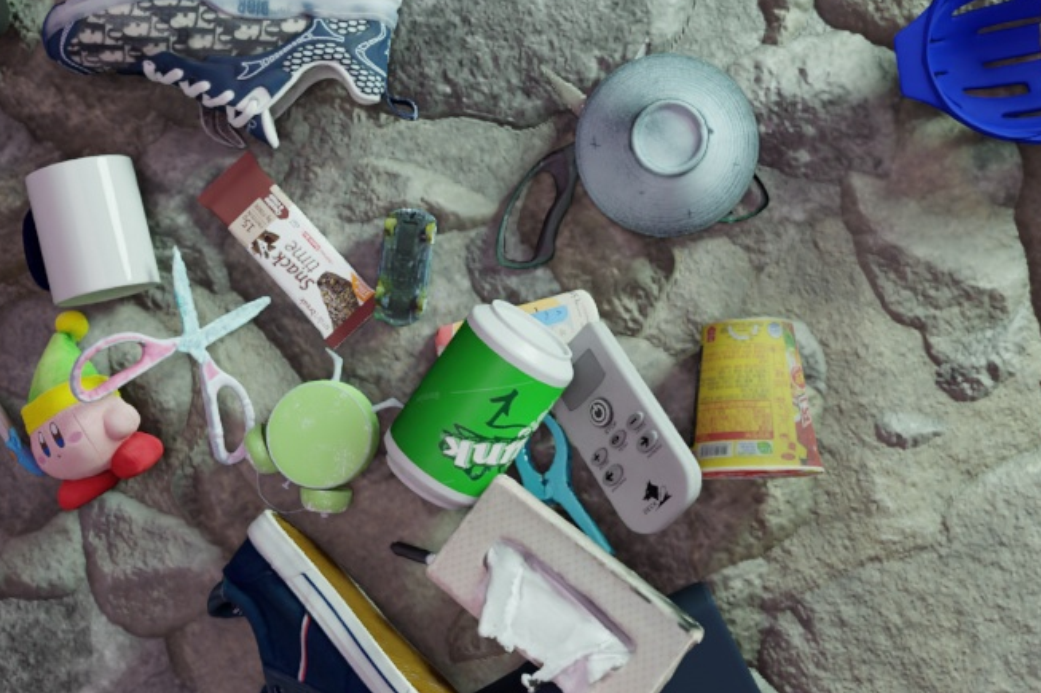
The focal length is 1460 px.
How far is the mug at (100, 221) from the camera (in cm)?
110.2
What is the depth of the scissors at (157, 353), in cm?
108.2
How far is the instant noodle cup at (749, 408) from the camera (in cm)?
105.6
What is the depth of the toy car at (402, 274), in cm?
110.2
